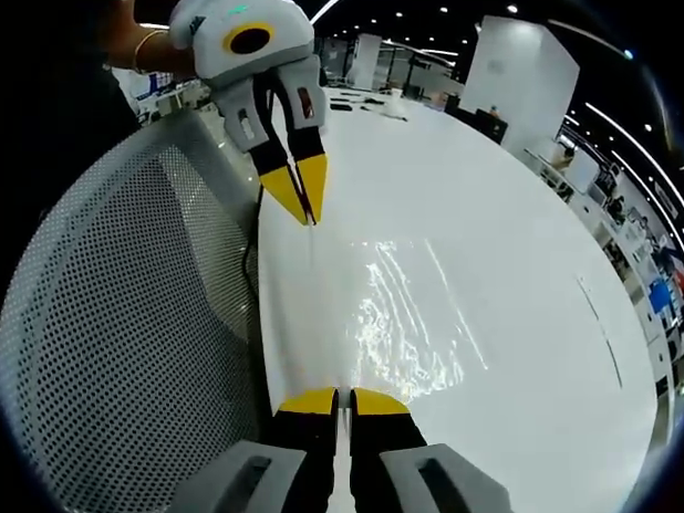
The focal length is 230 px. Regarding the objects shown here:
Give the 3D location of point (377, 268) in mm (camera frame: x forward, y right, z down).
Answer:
(240, 37, 12)

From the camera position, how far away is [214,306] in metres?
0.171

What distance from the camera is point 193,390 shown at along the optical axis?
0.358ft

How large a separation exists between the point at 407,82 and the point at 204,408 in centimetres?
617.6

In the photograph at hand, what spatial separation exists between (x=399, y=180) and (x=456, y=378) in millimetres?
321

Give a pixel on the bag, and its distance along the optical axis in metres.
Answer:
(406,312), 0.209 metres

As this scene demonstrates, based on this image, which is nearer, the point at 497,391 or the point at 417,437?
the point at 417,437

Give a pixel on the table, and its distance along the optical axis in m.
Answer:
(518, 226), 0.374 m

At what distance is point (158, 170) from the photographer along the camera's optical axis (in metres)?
0.149

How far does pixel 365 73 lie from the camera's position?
4.291 meters

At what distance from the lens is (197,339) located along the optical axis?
0.139m

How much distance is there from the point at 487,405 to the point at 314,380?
158 millimetres

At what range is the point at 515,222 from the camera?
0.377 meters

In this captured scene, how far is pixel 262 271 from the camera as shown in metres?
0.218

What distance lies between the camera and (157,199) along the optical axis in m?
0.144

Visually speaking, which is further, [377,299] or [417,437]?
[377,299]

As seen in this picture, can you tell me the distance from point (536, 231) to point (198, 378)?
23.75 inches

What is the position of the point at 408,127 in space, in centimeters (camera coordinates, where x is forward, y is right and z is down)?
(68.8, 22.5, -44.3)

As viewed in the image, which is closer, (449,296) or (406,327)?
(406,327)
